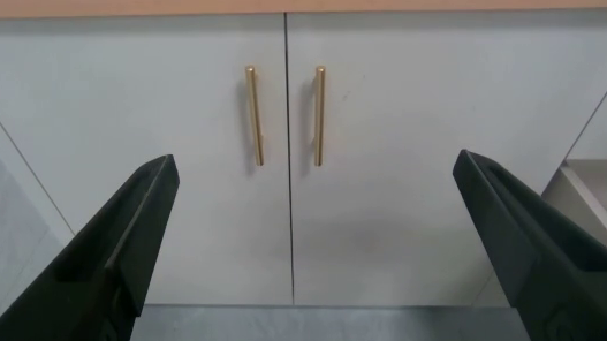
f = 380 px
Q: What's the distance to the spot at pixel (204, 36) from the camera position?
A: about 0.371 m
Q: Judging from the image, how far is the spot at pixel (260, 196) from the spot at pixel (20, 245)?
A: about 0.363 m
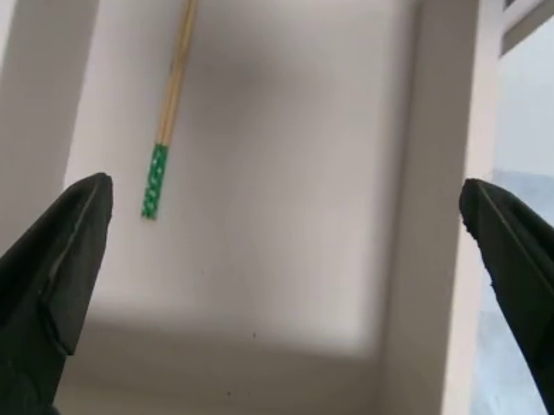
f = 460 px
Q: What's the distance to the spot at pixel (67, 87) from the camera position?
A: about 0.382 m
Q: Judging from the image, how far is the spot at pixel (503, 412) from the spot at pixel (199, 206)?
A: about 0.719 m
